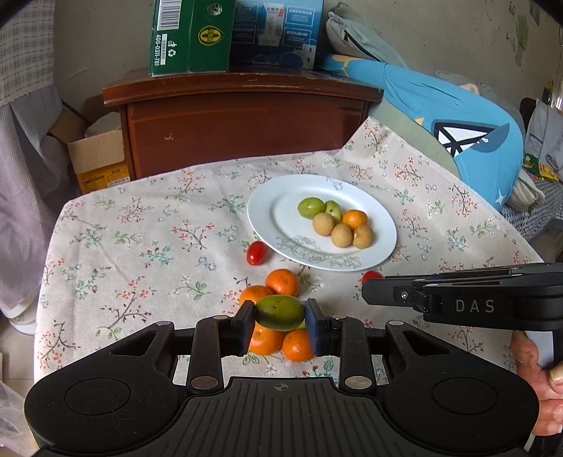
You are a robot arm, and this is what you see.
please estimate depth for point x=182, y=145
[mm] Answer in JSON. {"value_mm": 379}
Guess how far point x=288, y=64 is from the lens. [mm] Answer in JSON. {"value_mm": 536}
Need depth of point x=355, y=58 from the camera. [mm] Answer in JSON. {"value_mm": 491}
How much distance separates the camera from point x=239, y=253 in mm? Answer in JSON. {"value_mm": 296}
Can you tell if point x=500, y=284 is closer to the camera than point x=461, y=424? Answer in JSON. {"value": false}
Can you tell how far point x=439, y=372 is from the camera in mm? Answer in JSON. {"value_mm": 58}
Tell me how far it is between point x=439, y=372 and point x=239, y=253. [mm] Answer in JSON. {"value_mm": 257}
